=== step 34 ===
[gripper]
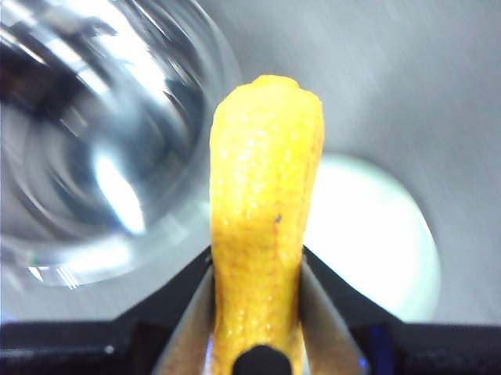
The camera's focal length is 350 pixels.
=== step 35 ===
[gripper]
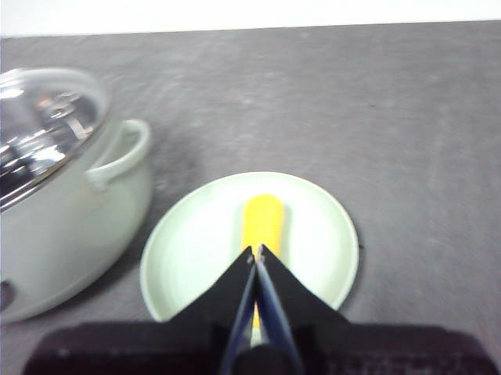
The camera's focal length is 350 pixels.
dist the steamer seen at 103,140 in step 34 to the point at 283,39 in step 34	8.6 inches.
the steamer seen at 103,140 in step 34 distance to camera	13.1 inches.
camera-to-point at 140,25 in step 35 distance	32.4 inches.
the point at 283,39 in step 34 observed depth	15.3 inches.
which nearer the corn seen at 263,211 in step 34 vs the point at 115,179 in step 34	The corn seen at 263,211 in step 34.
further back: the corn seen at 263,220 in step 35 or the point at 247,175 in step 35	The point at 247,175 in step 35.
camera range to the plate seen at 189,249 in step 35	14.3 inches.
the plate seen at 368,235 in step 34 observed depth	14.2 inches.
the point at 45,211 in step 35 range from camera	10.6 inches.
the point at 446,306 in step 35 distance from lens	11.6 inches.
